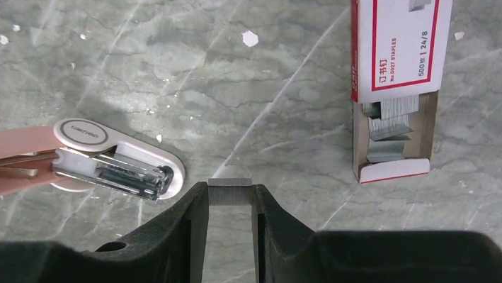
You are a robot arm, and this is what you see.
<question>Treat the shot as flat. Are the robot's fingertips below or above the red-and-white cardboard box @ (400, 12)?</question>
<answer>Below</answer>
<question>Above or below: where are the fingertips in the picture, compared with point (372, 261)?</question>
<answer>Above</answer>
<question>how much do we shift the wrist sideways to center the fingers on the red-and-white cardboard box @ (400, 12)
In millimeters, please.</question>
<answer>Right: 71 mm</answer>
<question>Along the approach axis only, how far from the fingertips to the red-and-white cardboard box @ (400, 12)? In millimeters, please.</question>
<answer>43 mm</answer>
